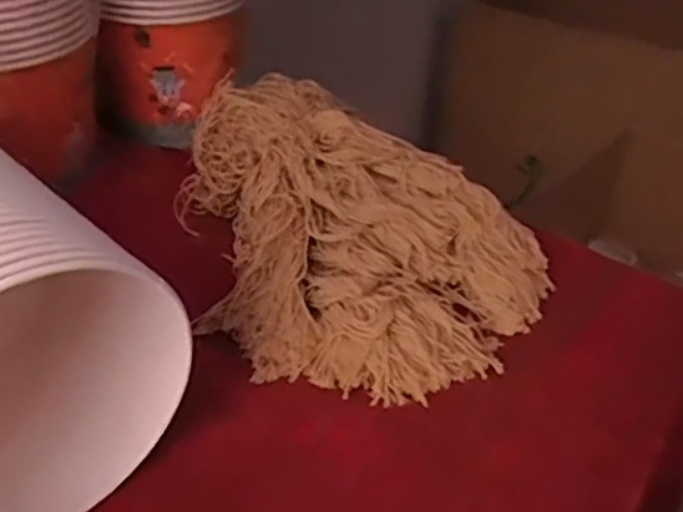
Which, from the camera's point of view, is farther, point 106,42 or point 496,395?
point 106,42

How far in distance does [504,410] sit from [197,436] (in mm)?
195

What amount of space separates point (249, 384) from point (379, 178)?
195mm

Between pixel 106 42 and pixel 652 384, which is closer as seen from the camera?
pixel 652 384

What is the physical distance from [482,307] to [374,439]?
14.4 centimetres

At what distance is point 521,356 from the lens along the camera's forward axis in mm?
515

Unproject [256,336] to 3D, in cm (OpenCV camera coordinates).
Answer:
(-5.8, 5.5, 49.6)

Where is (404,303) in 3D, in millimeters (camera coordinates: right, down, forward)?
(44, 33, 508)

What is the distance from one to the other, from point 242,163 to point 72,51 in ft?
0.568

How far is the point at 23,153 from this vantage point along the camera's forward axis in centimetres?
61.8

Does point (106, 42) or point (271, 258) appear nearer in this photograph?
point (271, 258)

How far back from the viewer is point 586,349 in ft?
1.772

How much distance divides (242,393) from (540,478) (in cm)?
19.4

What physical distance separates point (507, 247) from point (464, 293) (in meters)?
0.049

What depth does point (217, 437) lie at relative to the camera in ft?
1.490

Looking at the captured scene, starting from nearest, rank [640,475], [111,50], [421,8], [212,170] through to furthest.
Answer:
1. [640,475]
2. [212,170]
3. [111,50]
4. [421,8]

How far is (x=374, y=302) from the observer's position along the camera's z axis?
0.503 m

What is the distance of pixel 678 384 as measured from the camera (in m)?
0.537

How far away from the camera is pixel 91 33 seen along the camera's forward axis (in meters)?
0.611

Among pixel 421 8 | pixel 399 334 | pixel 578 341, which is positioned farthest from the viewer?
pixel 421 8

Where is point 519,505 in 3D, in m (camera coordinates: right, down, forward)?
(0.104, 0.146, 0.427)

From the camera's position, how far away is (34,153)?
624 mm

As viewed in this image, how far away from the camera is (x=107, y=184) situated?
0.669 metres
